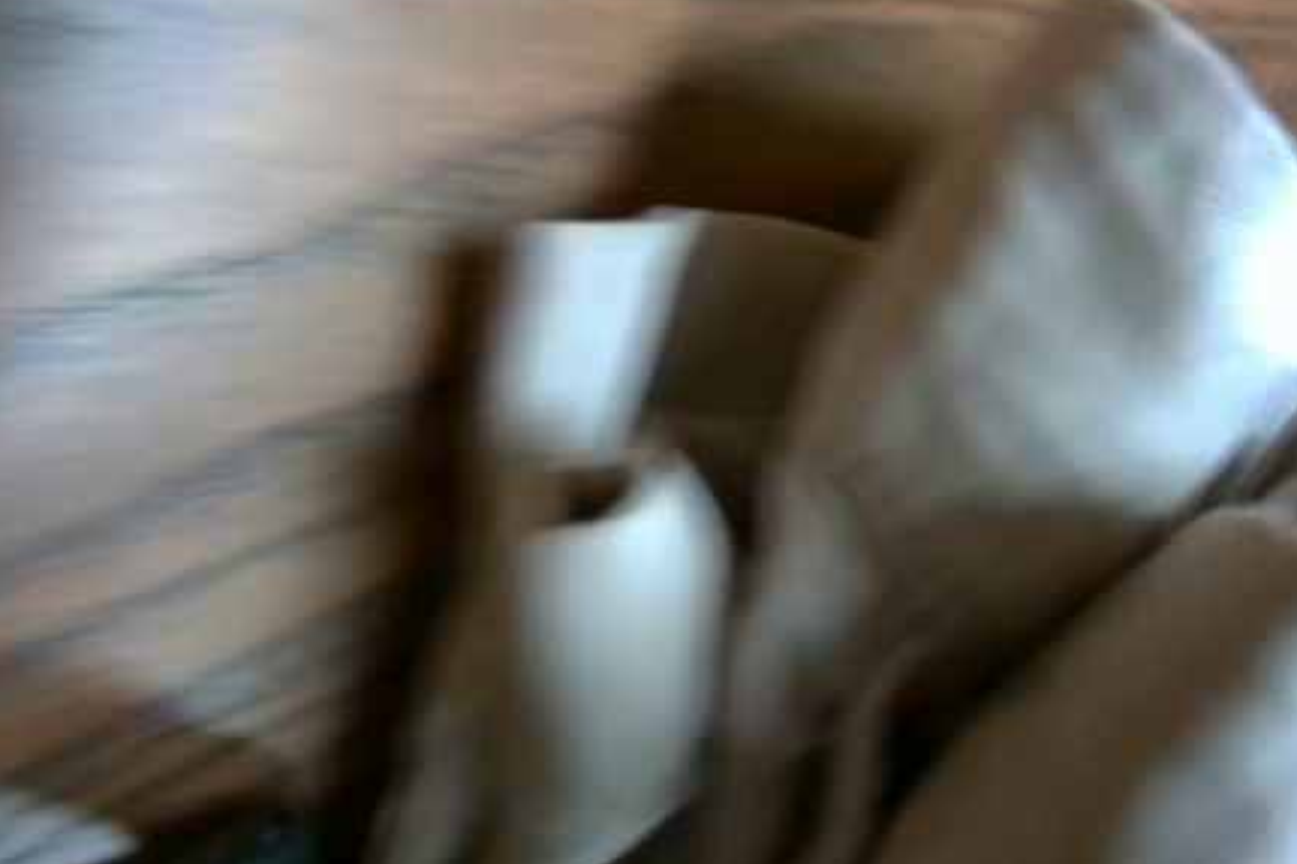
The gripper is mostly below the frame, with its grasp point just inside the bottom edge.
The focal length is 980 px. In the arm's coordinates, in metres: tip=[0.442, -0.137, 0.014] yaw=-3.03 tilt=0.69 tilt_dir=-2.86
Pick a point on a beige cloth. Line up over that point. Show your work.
Beige cloth: at (1105, 579)
Where the gripper would land: (682, 857)
Offset right in the image ≈ 0.033 m
Offset up in the image ≈ 0.028 m
Image right, in the arm's axes = (cos(yaw), sin(yaw)) = (cos(-3.03), sin(-3.03)) = (-0.994, -0.111)
Image up, in the arm's axes = (-sin(yaw), cos(yaw)) = (0.111, -0.994)
Move = offset right * image right + offset up * image up = 0.033 * (-0.994, -0.111) + 0.028 * (0.111, -0.994) = (-0.030, -0.031) m
Goal = tip + move = (0.442, -0.137) + (-0.030, -0.031) = (0.412, -0.168) m
Distance to move = sqrt((-0.030)^2 + (-0.031)^2) = 0.043 m
Lined up already (within 0.02 m)? 0.043 >= 0.02, so no
